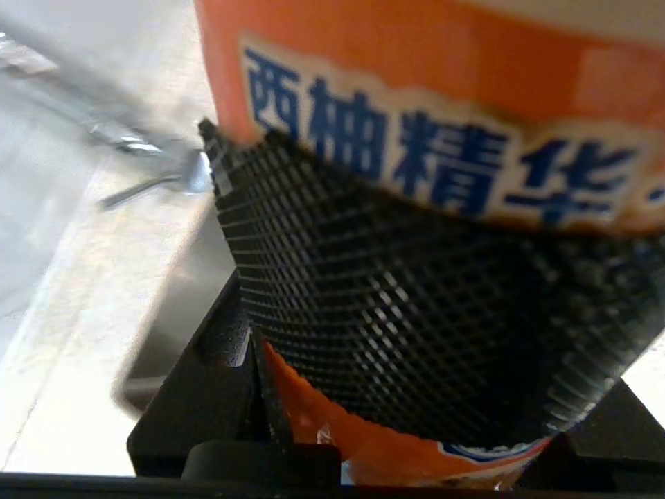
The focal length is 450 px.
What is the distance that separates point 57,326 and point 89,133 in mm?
216

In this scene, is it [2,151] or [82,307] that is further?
[82,307]

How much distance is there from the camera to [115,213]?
1.693 ft

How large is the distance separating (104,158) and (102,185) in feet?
0.10

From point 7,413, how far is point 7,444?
3.7 centimetres

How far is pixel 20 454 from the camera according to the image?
490 mm

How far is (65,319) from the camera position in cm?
50.6

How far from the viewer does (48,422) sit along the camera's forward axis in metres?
0.49

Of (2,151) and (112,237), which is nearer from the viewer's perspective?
(2,151)

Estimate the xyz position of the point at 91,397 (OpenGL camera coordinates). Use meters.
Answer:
(-0.260, -0.160, -0.483)

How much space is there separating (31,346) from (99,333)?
0.07 meters

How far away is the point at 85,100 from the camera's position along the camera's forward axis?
0.45m

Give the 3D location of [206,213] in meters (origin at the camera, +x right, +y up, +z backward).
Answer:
(-0.142, 0.040, -0.508)

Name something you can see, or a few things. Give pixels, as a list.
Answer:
- bottle (448, 76)

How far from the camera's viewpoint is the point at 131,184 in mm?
519

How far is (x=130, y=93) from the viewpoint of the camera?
47.7cm

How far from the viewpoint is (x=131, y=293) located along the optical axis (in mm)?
505
